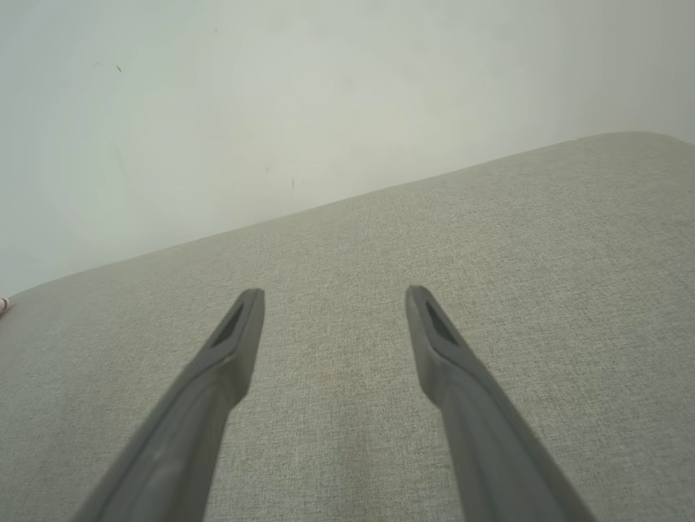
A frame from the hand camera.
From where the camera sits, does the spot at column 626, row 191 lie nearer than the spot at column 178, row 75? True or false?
True
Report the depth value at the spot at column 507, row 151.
60.1 cm
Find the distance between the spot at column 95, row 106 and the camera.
58.9 cm
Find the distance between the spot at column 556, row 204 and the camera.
31.0 cm
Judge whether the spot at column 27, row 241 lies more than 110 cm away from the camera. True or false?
False
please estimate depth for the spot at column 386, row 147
60.8 cm
